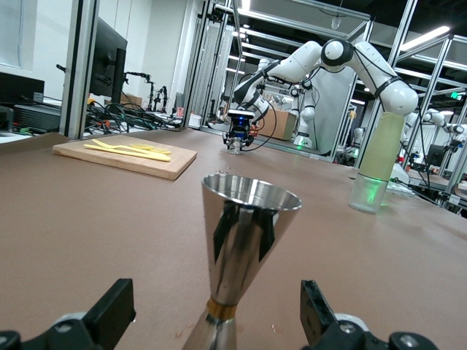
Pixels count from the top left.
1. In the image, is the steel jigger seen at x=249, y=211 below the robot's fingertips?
No
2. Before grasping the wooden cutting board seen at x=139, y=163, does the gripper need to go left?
Yes
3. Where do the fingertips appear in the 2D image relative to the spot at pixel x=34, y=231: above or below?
Below
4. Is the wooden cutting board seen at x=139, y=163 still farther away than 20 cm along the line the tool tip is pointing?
Yes
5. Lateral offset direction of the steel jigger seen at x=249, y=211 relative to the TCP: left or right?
right
